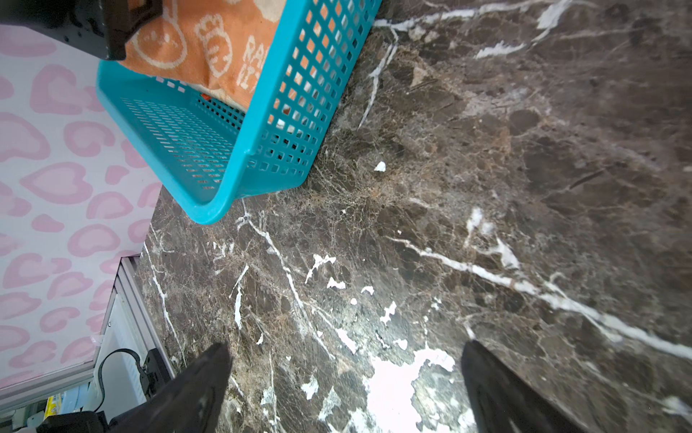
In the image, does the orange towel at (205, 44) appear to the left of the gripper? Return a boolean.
True
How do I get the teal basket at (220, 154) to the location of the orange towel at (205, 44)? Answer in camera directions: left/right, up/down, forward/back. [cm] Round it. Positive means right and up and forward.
[-2, +12, +1]
